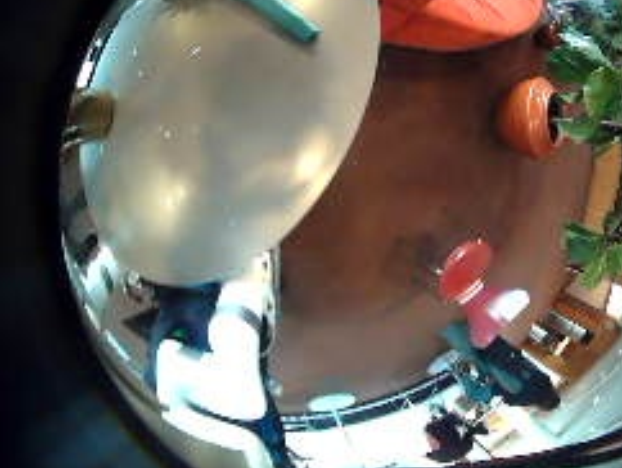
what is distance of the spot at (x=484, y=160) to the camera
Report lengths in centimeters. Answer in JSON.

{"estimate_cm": 102}

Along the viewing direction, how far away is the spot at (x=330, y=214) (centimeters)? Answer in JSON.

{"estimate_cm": 119}

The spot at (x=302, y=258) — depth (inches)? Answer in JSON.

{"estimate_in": 51}

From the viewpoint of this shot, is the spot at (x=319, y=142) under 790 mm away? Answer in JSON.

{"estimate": true}

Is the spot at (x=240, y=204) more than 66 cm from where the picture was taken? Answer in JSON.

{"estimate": false}

